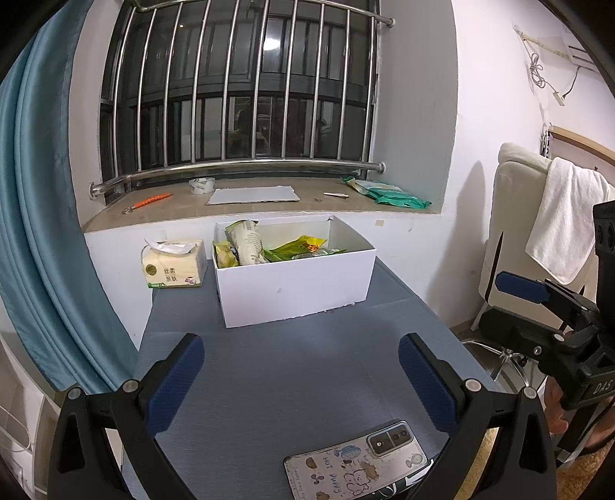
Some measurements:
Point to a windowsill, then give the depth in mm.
<250, 207>, 612 mm
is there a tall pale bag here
yes
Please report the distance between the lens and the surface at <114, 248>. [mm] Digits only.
493
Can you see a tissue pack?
yes
